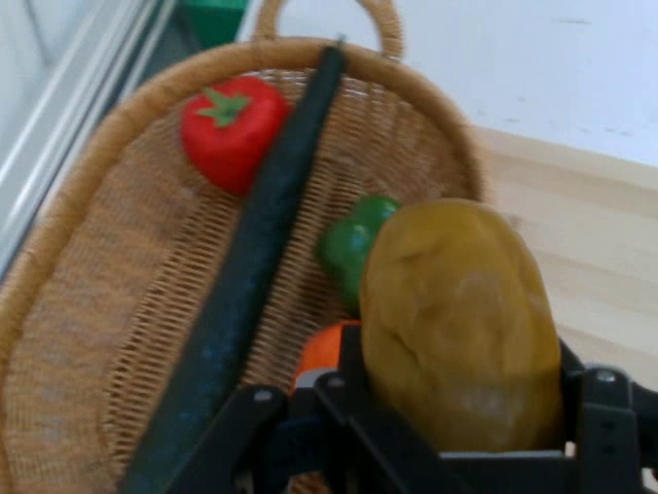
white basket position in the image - not visible
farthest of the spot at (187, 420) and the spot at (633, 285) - the spot at (633, 285)
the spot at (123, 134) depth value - 42 cm
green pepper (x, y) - (350, 245)
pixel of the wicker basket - (73, 340)
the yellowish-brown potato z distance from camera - 14 cm
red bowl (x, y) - can't see any red bowl
